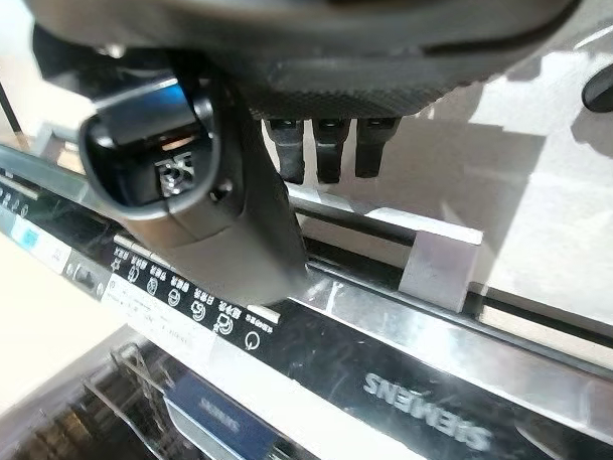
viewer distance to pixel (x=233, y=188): 60 mm
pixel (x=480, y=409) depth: 95 mm
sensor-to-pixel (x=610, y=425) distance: 80 mm
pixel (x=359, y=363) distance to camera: 116 mm
